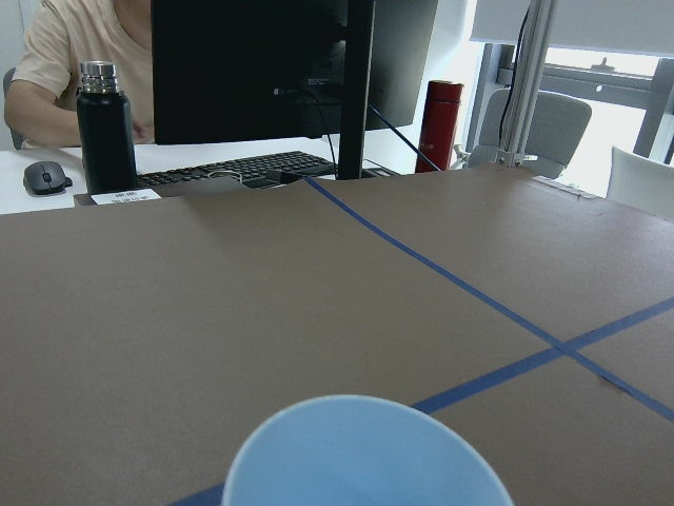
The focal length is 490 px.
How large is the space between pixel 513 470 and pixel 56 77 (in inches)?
48.17

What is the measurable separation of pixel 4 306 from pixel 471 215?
0.485 m

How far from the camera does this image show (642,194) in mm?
1510

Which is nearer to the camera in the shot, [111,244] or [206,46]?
[111,244]

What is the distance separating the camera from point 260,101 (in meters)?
0.705

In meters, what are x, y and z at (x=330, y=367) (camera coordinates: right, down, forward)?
(-0.004, 0.074, 0.310)

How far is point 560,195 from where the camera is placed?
0.716 metres

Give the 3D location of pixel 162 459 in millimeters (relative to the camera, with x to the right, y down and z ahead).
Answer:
(-85, 101, 236)

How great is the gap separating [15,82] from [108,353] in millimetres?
1052

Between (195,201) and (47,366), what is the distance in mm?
304

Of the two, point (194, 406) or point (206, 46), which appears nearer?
point (194, 406)

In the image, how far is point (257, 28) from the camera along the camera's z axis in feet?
2.154

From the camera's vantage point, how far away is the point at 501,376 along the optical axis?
315mm

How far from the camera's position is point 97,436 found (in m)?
0.245

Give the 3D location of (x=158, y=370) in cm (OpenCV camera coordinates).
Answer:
(-10.8, 7.2, 29.5)

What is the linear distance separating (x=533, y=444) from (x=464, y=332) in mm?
107

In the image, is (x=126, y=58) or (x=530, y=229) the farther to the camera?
(x=126, y=58)

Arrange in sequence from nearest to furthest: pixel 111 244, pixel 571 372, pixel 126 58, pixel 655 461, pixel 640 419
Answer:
pixel 655 461 < pixel 640 419 < pixel 571 372 < pixel 111 244 < pixel 126 58

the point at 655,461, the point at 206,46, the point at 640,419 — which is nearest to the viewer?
the point at 655,461

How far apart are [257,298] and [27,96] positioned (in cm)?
98.9

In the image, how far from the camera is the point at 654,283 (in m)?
0.465

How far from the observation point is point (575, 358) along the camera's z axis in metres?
0.340

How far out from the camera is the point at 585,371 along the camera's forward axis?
328 millimetres
